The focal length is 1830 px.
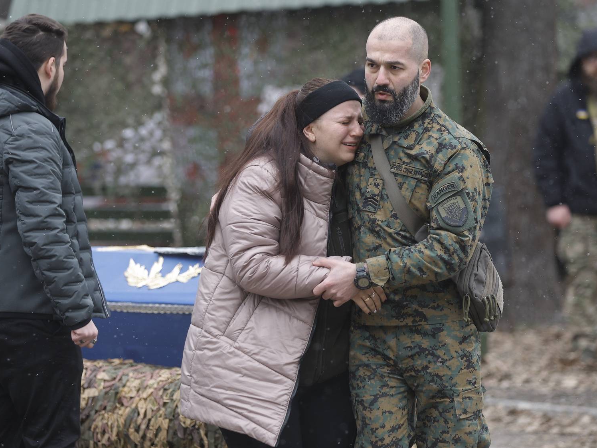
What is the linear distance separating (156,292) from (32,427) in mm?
2390

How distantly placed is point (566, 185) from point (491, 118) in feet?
15.4

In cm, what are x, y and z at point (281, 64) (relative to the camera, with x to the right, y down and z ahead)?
(-19, -171, 1959)

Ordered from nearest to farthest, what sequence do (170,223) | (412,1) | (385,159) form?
1. (385,159)
2. (412,1)
3. (170,223)

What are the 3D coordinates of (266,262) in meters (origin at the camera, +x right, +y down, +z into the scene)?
(-0.12, 0.14, 6.77)

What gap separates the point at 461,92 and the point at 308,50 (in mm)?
1811

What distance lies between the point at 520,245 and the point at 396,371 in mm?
12849

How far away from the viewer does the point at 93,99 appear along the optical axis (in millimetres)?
21269

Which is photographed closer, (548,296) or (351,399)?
(351,399)

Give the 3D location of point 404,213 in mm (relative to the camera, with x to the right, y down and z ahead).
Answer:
(397, -40, 6884)

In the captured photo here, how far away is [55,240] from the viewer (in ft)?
23.0

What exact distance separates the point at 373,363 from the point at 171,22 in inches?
541

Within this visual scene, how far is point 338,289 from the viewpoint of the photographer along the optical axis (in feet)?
22.1

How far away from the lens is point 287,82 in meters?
19.5

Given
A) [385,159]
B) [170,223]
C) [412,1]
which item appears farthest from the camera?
[170,223]

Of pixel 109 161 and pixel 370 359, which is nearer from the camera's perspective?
pixel 370 359

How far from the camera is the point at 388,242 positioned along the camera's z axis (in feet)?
22.8

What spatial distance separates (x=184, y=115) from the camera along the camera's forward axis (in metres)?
20.5

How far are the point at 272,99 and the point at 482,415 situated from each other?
12.8m

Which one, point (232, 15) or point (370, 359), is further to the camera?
point (232, 15)

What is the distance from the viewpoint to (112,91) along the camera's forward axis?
21194 millimetres

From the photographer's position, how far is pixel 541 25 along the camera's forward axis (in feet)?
62.9

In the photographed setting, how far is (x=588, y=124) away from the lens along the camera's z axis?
48.6ft
